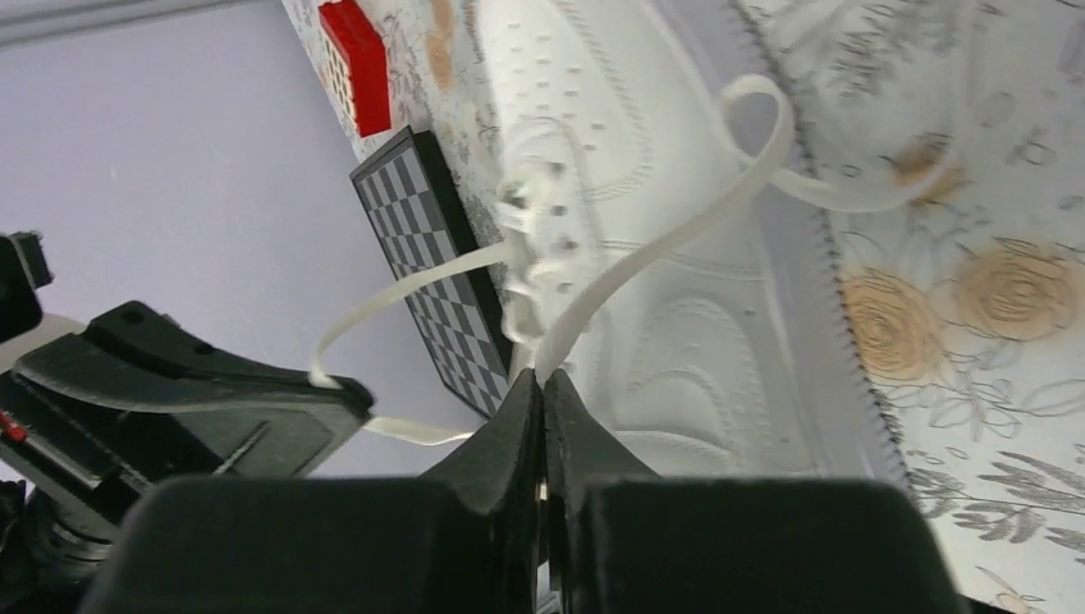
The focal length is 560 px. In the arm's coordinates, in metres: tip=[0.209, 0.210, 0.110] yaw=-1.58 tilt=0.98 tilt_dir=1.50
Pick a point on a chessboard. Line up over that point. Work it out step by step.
Chessboard: at (401, 179)
Going straight down, the gripper lands at: (714, 287)
Error right in the picture ≈ -0.369 m
Error up in the picture ≈ -0.170 m, after correcting for the viewing angle (in raw pixels, the point is above the landing spot)
Picture right, in the arm's axes = (cos(yaw), sin(yaw)) = (cos(-1.58), sin(-1.58)) = (-0.009, -1.000)
Picture up, in the arm's axes = (-sin(yaw), cos(yaw)) = (1.000, -0.009)
Move = error right × picture right + error up × picture up = -0.369 × (-0.009, -1.000) + (-0.170) × (1.000, -0.009) = (-0.167, 0.371) m
Goal = tip + move = (0.209, 0.210) + (-0.167, 0.371) = (0.042, 0.581) m
Distance to move = √((-0.167)² + 0.371²) = 0.407 m
Lined up before the move (within 0.02 m)? 0.407 ≥ 0.02, so no
